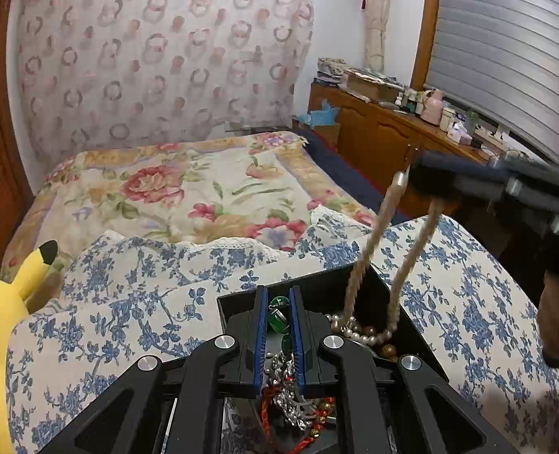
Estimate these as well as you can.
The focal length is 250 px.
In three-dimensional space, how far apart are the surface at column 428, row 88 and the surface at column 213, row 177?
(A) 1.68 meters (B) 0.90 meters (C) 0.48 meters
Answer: A
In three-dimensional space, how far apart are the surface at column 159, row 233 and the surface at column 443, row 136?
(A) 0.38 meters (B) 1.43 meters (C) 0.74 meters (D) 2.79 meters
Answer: B
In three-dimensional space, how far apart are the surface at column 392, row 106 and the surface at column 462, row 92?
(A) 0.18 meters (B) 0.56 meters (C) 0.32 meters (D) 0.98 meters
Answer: B
